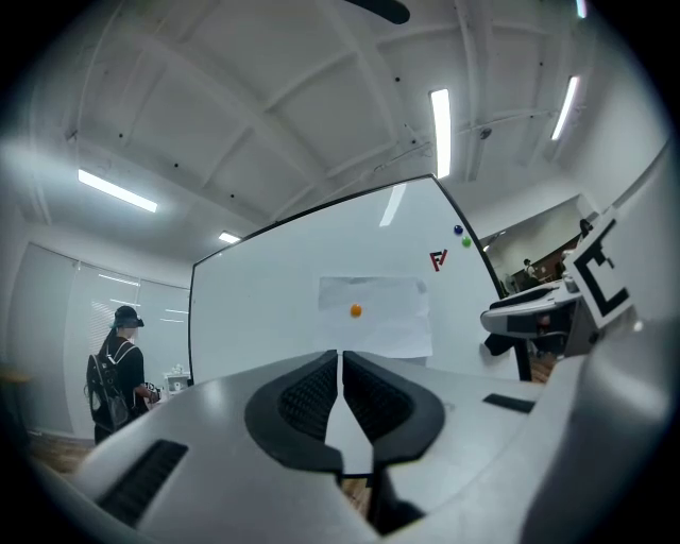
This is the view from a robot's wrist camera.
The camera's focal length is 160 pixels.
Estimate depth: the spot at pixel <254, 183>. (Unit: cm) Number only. 242.1
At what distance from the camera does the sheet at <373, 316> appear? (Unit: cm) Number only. 41.2
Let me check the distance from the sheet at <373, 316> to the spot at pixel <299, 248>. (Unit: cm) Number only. 33.1
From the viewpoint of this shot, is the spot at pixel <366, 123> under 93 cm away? No
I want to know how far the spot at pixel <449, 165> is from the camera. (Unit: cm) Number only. 162.8
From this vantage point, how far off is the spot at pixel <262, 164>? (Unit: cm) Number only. 215.3
